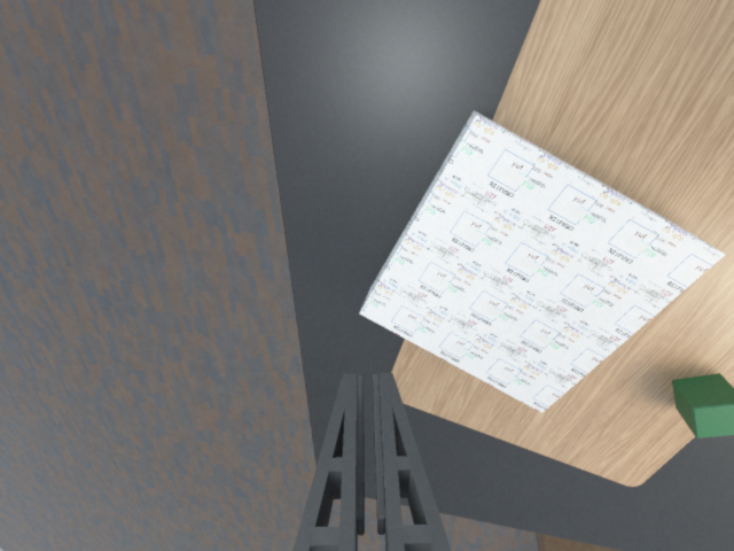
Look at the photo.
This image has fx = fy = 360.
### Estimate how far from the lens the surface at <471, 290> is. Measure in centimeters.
Approximately 37.4cm

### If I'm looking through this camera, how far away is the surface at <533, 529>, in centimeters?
Approximately 61.8cm

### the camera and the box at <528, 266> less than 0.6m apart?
Yes

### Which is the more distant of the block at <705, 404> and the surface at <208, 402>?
The surface at <208, 402>

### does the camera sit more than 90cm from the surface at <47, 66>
Yes

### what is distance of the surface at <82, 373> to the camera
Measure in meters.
Approximately 2.155m

